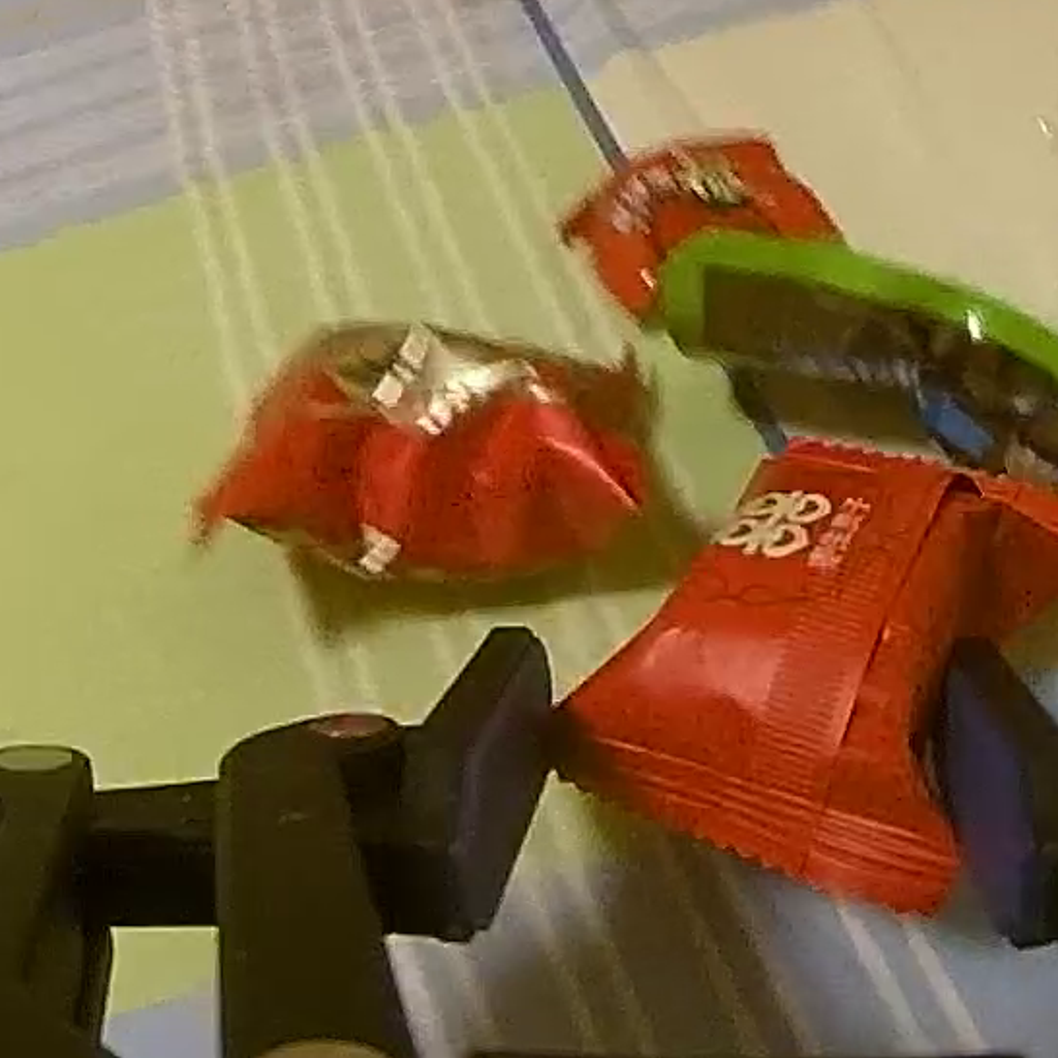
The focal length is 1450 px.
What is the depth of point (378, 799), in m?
0.10
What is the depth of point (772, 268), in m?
0.19
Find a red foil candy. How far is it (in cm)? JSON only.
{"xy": [768, 710], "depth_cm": 14.3}
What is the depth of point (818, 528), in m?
0.16
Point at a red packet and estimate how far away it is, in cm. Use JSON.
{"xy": [692, 185], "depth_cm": 24.0}
